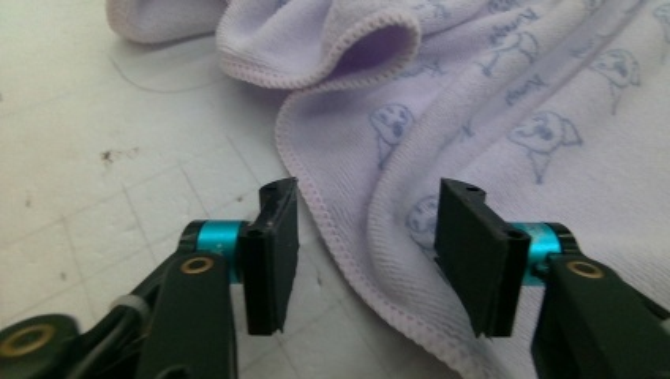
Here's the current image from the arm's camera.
(1) Looking at this photo, what's the depth of the point at (277, 185)? Give it in cm.
Solution: 9.3cm
(2) The point at (207, 101) to the point at (277, 185), how far? Give it in cm.
Solution: 6.9cm
(3) Depth reading at the point at (49, 152)? Give it in cm.
Solution: 12.3cm
(4) How distant is the point at (49, 152) from the point at (552, 259)? Give it in cm.
Solution: 15.9cm
(5) Compute the depth of the point at (552, 259) in camera coordinates. Give it in cm.
Solution: 6.8cm
(6) From this vantage point, how far off is the point at (289, 114)? Give it in cm.
Solution: 12.8cm
(7) Compute the depth of the point at (462, 27) in camera coordinates. Give it in cm.
Solution: 14.4cm
